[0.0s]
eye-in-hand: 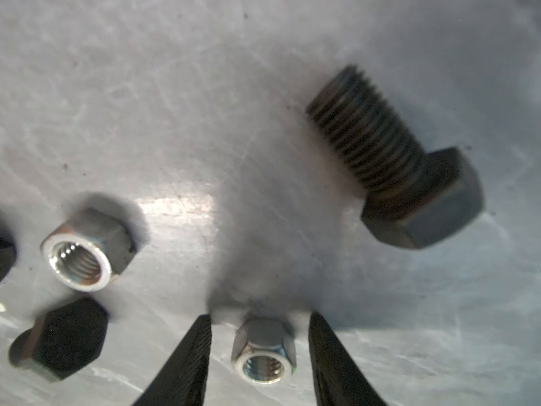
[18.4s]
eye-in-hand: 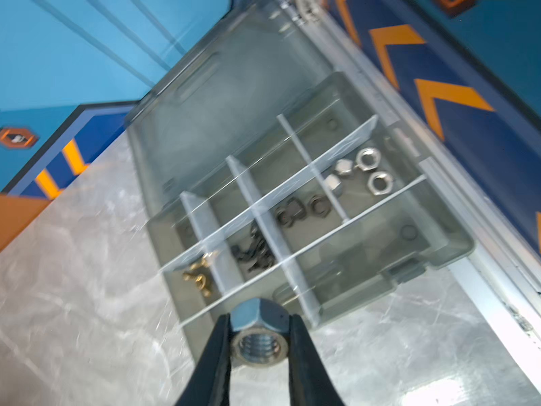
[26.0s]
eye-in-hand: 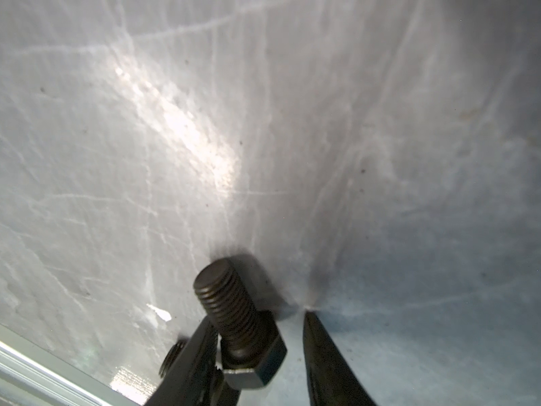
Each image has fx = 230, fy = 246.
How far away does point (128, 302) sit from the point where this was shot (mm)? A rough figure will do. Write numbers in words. One hundred ten millimetres.
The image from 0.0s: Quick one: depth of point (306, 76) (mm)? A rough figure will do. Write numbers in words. Sixty millimetres.
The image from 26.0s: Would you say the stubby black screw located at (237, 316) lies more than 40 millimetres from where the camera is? Yes.
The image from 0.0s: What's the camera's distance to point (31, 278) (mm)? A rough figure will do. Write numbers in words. Ninety-two millimetres.
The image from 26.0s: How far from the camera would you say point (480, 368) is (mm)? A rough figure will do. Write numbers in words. Ninety-seven millimetres.
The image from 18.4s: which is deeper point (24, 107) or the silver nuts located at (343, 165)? Point (24, 107).
